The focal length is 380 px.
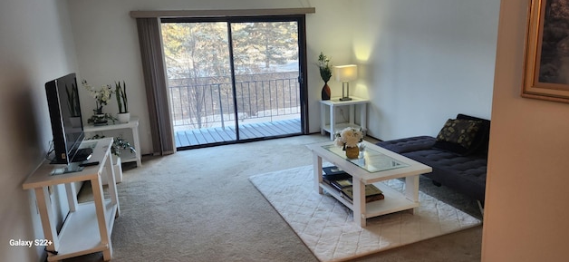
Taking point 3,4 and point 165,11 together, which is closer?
point 3,4

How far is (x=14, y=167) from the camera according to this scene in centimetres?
228

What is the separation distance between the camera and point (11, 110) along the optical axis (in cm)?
237

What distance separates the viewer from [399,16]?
4.81m

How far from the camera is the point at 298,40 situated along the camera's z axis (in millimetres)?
5697

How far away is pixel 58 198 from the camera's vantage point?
2.99 m

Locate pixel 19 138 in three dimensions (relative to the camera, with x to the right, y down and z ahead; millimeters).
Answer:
(-1712, 47, 2431)

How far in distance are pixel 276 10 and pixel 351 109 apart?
1942mm

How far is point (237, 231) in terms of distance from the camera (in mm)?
2947

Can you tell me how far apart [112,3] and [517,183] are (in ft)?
15.5

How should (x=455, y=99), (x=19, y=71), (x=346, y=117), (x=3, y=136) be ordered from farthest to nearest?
(x=346, y=117) > (x=455, y=99) > (x=19, y=71) > (x=3, y=136)

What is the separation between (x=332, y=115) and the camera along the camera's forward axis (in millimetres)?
5507

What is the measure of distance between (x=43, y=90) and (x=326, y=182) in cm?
255

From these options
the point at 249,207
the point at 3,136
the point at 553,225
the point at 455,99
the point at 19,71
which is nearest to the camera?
the point at 553,225

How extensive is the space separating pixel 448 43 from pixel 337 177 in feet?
6.50

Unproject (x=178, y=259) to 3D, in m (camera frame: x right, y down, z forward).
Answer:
(-0.73, 0.88, 2.59)

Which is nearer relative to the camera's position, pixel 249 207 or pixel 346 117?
pixel 249 207

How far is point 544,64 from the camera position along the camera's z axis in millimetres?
1381

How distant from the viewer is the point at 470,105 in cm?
392

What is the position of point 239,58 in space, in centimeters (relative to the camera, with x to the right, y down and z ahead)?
(-66, -106, 555)

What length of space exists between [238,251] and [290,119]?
164 inches

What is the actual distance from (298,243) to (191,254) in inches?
29.9

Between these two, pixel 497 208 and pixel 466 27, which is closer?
pixel 497 208
